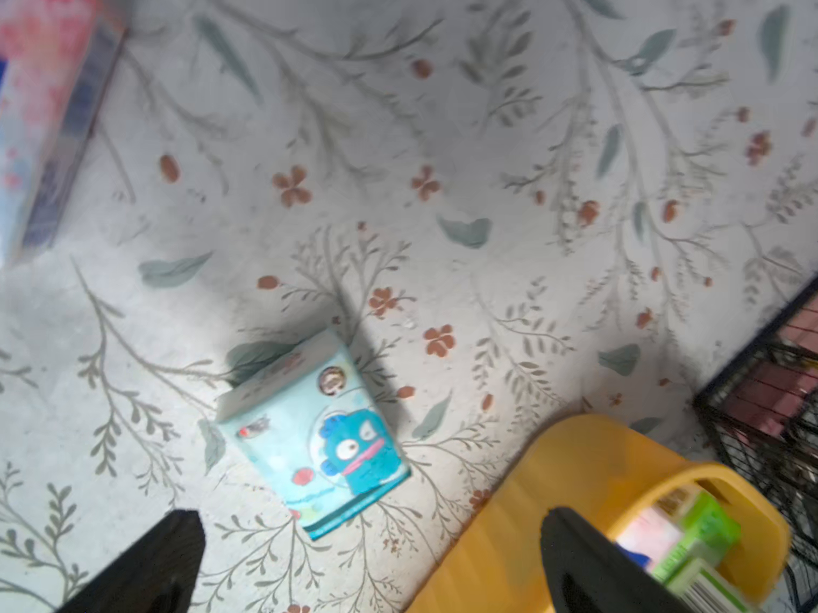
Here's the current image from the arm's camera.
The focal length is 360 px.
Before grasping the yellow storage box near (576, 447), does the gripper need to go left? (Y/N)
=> N
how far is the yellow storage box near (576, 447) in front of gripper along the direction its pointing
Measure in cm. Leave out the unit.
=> 7.6
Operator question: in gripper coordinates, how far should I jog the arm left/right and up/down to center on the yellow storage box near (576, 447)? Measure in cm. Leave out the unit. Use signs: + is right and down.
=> [10.8, 4.9]
